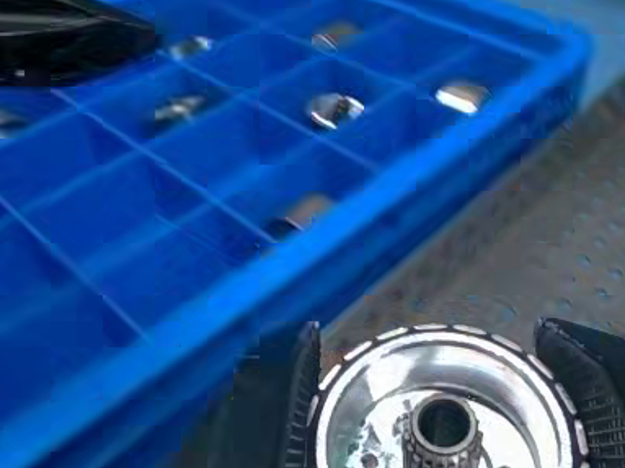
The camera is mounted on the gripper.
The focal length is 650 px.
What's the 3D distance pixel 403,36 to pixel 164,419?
~10.8 inches
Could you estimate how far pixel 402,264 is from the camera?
~9.2 inches
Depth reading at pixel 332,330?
~8.5 inches
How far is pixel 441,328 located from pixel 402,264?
~5.6 inches
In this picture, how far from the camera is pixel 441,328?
~3.7 inches
